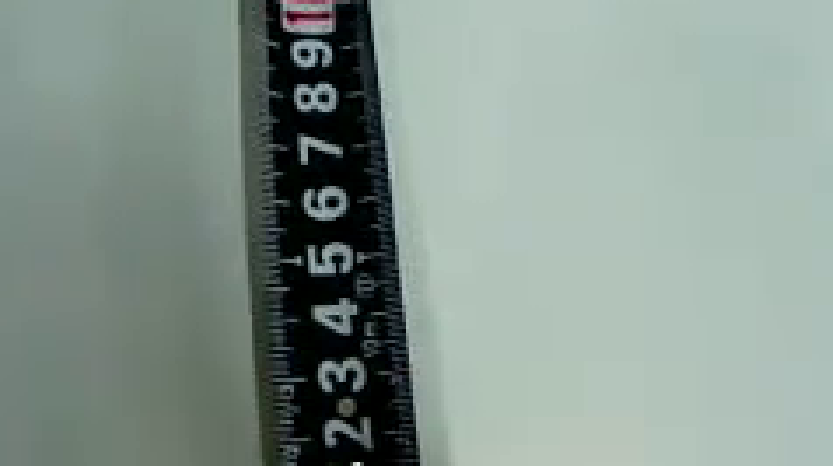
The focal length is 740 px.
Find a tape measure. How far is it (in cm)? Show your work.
Position in the image: (334, 331)
Edges: (257, 105), (376, 93)
Size in pixels = √((376 - 257)² + (105 - 93)²) = 120 px
Actual size ≈ 2.1 cm
Depth = focal length × actual size / size in pixels = 740 × 2.1 / 120 = 12.9 cm
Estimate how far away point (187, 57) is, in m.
0.153
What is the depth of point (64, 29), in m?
0.155
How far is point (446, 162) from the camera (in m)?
0.145
